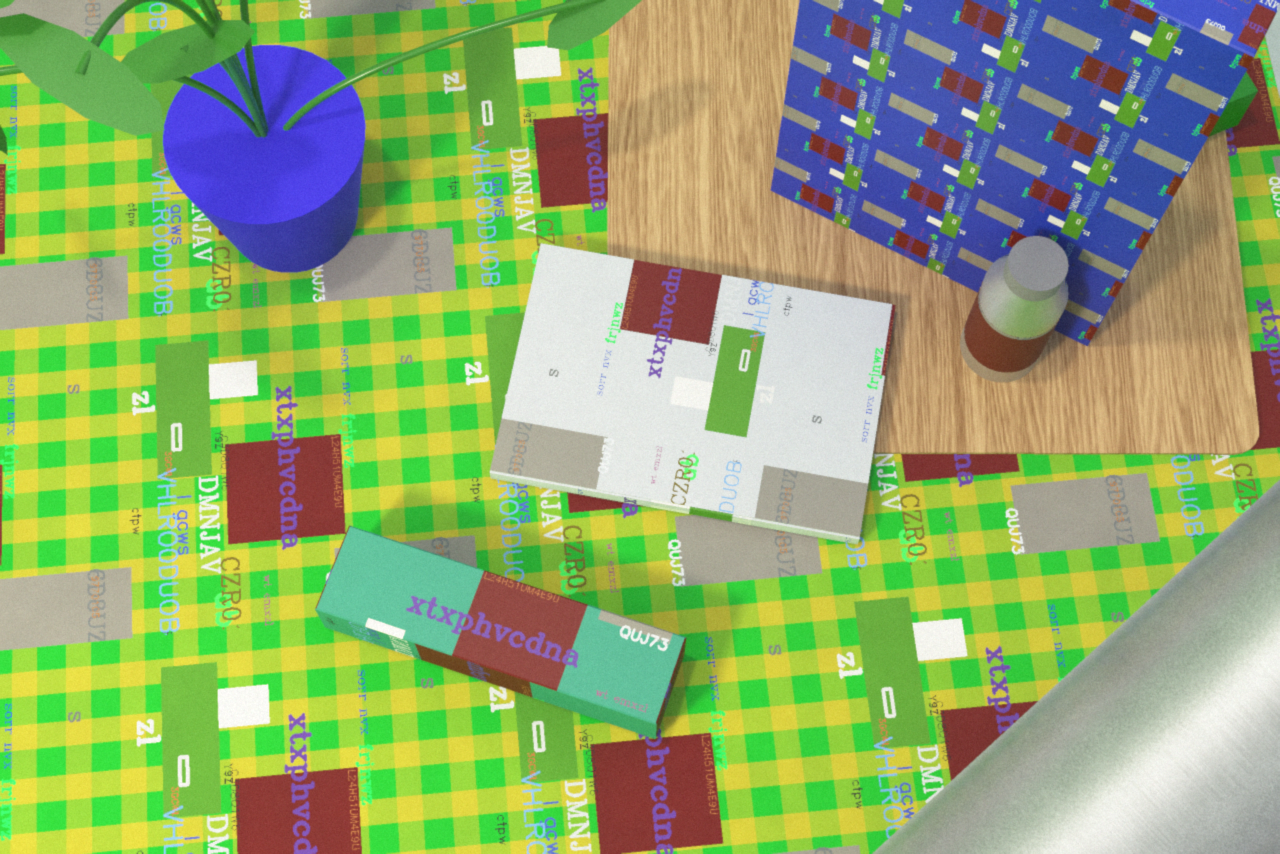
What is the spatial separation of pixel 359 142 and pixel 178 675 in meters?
0.29

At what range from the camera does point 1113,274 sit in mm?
1010

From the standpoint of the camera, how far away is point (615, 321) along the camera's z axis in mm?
1084

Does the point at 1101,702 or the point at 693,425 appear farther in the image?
the point at 693,425

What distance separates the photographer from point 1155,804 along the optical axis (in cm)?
50.3

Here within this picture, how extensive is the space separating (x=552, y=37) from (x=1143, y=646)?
0.57m

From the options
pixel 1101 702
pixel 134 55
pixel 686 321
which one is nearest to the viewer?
pixel 1101 702

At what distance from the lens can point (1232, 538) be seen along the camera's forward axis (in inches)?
20.95

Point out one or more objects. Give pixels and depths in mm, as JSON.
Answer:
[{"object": "box", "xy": [502, 631], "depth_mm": 999}]

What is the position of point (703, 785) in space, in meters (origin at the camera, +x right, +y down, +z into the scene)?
(0.032, 0.182, 1.011)

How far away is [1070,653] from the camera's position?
103.6 centimetres

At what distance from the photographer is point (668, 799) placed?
1.01 metres

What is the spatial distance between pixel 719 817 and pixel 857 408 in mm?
229

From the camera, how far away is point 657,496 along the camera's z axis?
1.05 metres

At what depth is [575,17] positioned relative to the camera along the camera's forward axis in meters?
1.00

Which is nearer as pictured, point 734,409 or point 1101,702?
point 1101,702

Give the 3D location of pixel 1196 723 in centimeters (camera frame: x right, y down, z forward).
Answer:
(14.1, 7.5, 50.4)

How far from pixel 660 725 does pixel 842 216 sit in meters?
0.30
